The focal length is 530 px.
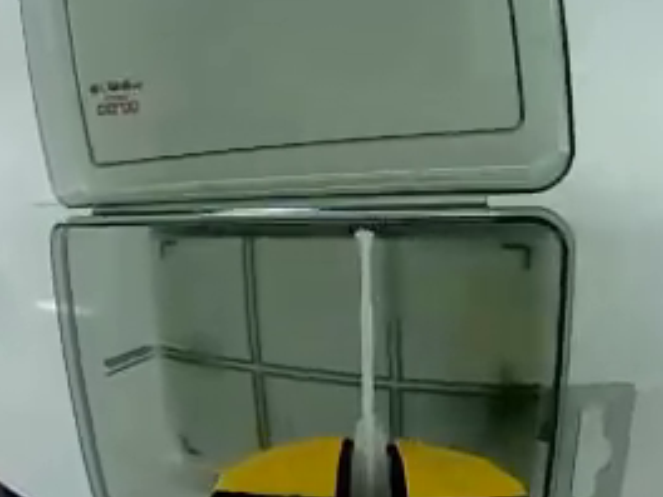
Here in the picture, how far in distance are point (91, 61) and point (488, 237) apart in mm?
140

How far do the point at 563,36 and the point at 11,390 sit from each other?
340mm

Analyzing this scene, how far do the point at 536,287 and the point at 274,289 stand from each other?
3.49 inches

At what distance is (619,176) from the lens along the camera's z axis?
5.38 inches

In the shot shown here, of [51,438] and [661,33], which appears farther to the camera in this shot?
[51,438]

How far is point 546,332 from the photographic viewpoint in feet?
0.491

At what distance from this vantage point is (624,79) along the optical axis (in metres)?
0.132

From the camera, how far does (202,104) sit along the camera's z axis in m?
0.145

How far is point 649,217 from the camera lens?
134mm

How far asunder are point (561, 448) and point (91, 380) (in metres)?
0.160

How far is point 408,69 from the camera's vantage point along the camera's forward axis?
118mm

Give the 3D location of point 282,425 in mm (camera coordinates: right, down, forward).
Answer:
(-19, 67, 193)

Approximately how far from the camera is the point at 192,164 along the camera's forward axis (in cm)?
15.3

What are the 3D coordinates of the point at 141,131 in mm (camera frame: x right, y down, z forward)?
(-60, -36, 157)

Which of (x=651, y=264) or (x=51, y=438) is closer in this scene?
(x=651, y=264)

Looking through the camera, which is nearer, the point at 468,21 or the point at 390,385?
the point at 468,21

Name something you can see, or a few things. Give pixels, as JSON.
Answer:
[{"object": "thin white divider", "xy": [367, 347]}]

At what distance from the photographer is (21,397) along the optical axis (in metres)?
0.277
